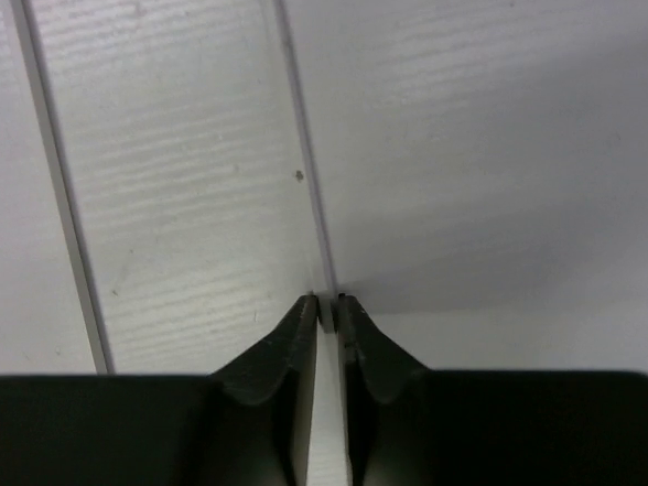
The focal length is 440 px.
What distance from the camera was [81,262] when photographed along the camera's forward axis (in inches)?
5.71

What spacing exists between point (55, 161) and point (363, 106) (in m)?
0.095

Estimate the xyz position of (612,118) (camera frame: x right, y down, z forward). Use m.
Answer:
(0.084, -0.036, 0.124)

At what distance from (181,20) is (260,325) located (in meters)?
0.098

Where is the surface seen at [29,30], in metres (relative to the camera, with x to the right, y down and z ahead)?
(-0.082, -0.059, 0.120)

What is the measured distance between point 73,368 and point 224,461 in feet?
0.474

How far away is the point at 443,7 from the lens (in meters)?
0.115

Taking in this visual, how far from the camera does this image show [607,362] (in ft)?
0.504

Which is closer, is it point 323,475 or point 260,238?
point 260,238

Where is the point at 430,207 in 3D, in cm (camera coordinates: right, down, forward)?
(3.3, -1.1, 13.5)

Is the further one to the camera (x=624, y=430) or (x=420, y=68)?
(x=420, y=68)

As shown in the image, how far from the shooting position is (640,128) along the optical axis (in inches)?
4.92

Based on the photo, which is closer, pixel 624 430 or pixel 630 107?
pixel 624 430

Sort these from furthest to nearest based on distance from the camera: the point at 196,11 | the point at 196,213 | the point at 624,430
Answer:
1. the point at 196,213
2. the point at 196,11
3. the point at 624,430

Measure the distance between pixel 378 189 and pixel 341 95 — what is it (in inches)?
1.17

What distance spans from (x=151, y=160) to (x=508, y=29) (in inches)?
4.29

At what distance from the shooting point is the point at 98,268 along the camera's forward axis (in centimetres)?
14.6

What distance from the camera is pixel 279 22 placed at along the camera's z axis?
0.386ft

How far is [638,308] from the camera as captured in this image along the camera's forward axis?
146mm

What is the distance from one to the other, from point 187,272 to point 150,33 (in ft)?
0.239

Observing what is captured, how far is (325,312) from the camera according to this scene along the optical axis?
14.9 centimetres

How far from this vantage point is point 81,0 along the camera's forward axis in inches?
4.60

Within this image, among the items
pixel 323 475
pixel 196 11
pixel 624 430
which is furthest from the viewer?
pixel 323 475
